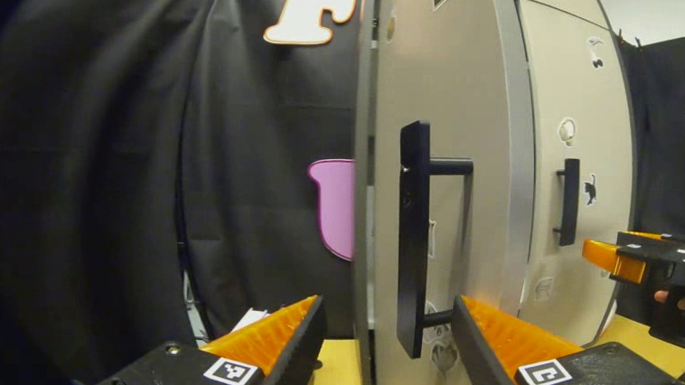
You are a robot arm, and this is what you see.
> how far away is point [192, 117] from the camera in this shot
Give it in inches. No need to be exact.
24
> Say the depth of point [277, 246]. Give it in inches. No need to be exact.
29
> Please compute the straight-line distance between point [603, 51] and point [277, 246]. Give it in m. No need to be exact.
0.92
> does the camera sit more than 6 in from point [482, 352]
no
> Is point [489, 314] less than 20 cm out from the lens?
yes
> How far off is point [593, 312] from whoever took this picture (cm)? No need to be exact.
37
